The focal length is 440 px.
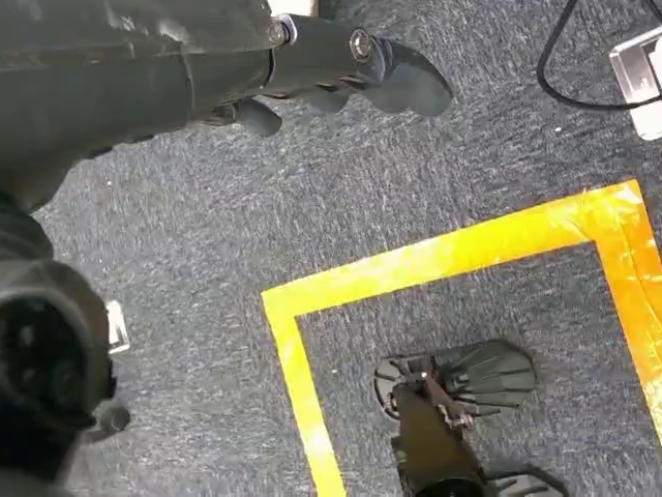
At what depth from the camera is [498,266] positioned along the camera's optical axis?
0.57 m

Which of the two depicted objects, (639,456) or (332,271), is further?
(332,271)

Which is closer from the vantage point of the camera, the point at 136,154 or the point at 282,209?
the point at 282,209

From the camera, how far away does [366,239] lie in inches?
26.45

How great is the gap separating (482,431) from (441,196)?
0.33 m

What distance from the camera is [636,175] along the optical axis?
486mm

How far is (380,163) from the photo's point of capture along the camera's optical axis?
64.9 centimetres

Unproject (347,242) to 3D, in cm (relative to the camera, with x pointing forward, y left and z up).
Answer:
(69.0, -2.5, 0.9)

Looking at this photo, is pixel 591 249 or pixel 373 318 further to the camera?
pixel 373 318

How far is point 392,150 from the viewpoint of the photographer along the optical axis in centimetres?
63.7

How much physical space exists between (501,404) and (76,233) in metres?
1.00

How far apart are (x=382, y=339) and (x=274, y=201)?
29.0 cm

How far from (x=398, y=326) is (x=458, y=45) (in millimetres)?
398

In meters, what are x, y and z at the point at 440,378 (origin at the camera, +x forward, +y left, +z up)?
(0.604, -0.150, -0.179)

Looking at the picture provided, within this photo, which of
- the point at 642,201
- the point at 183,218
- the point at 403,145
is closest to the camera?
the point at 642,201

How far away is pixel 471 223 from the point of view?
1.926 ft

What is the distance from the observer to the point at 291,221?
2.435 ft

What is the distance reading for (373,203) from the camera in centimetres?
65.9

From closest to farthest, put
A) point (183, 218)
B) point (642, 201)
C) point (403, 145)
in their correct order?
1. point (642, 201)
2. point (403, 145)
3. point (183, 218)

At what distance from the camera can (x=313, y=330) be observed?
2.435 ft

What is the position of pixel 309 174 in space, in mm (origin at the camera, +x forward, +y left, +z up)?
(714, 34, 119)

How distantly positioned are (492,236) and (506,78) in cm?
20.0

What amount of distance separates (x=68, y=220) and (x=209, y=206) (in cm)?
47.1
